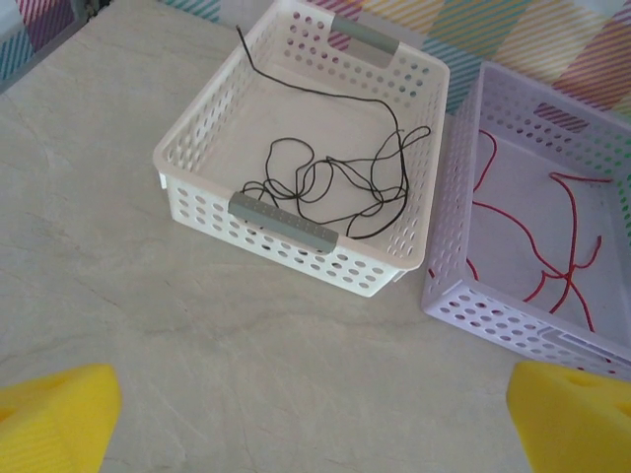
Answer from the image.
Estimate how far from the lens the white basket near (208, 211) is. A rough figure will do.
30 cm
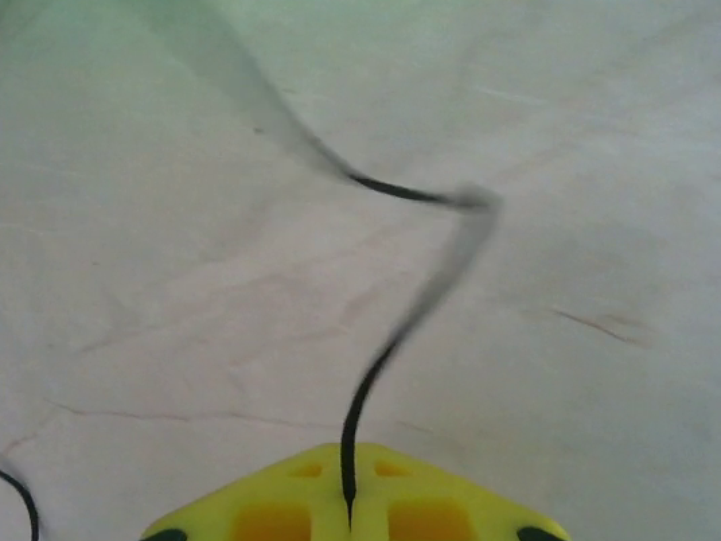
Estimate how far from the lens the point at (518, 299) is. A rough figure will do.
10 cm
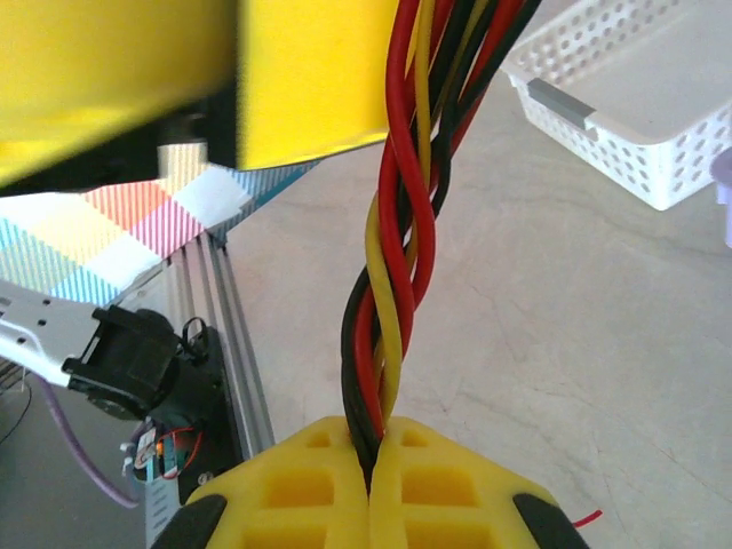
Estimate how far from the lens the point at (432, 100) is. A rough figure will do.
8 cm
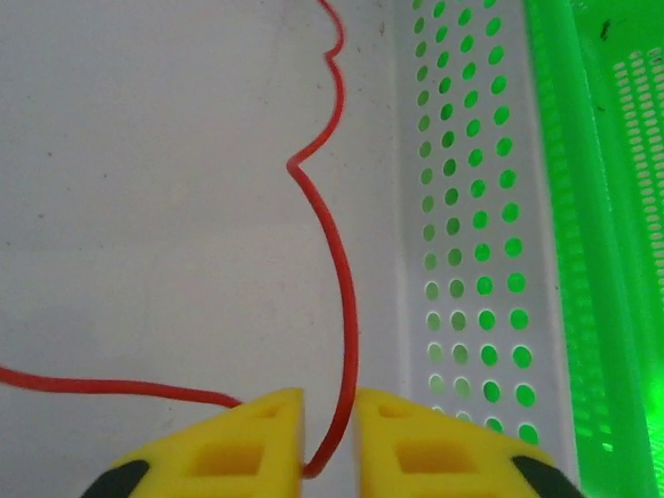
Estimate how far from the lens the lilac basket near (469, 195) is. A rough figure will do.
21 cm
